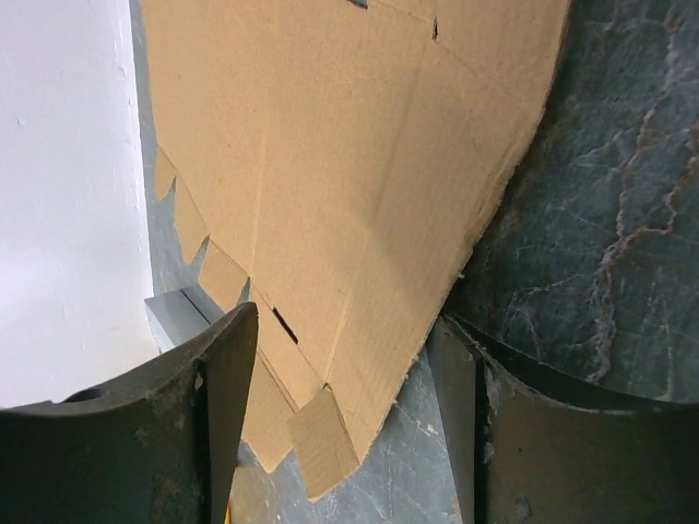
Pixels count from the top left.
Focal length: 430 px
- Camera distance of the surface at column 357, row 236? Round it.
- 7 inches
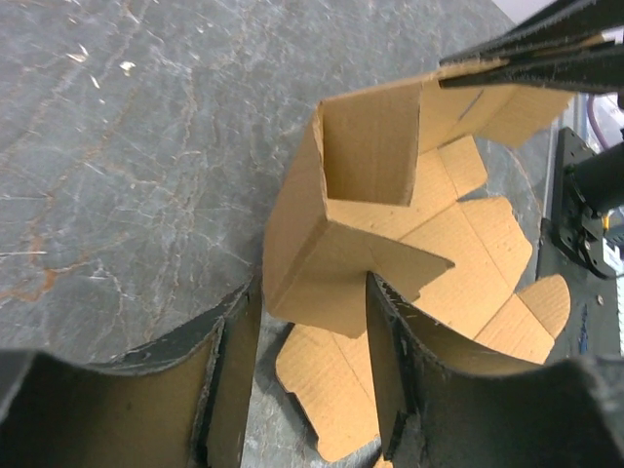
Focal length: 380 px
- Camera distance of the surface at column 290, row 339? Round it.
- 8 inches
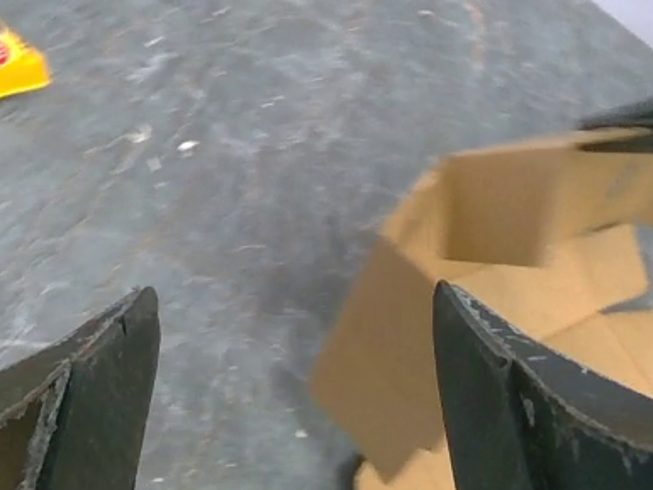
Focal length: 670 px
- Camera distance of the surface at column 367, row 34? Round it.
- 18 inches
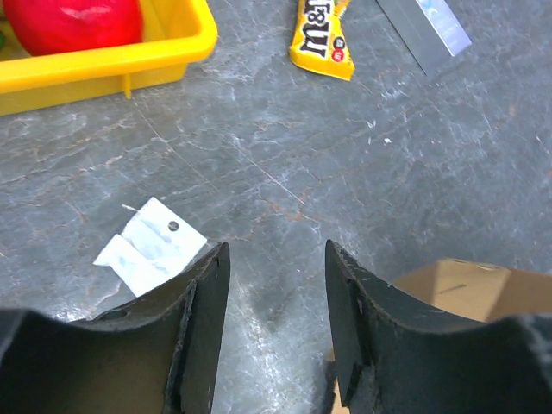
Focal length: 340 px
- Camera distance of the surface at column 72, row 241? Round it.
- 9 inches
